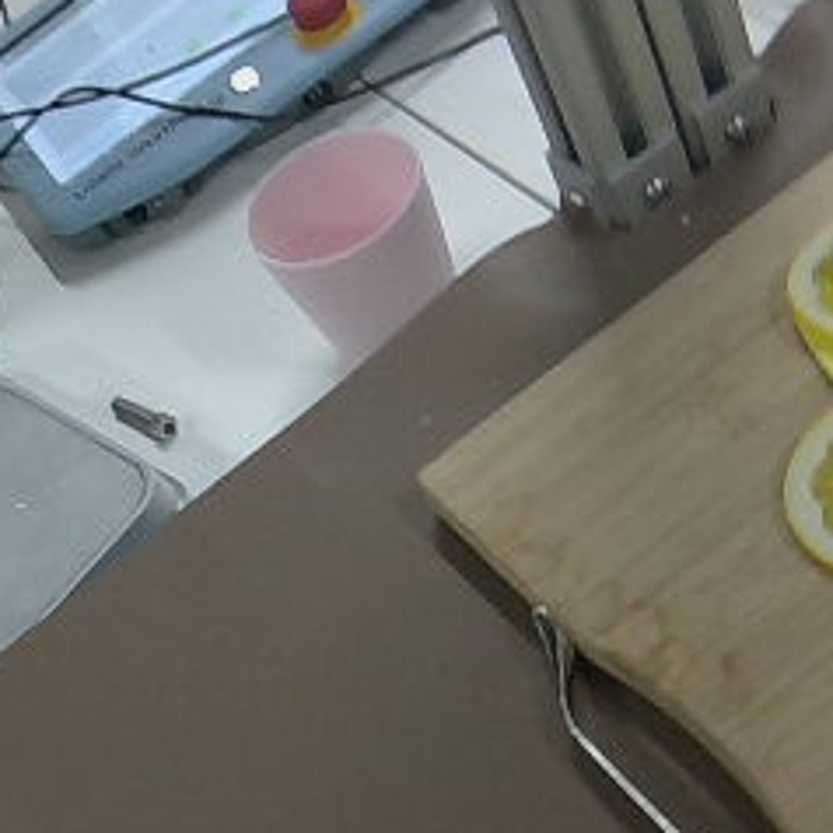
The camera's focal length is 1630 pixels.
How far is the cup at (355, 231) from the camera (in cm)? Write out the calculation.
Real size ≈ 6.9 cm
Endpoints: (288, 289), (421, 175)
Size in the image = √((421 − 288)² + (289 − 175)²) = 175 px
Distance from the camera = focal length × real size / size in the image = 1630 × 6.9 / 175 = 64.3 cm
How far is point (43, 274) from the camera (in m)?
0.846
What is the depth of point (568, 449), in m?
0.459
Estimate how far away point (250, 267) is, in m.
0.768
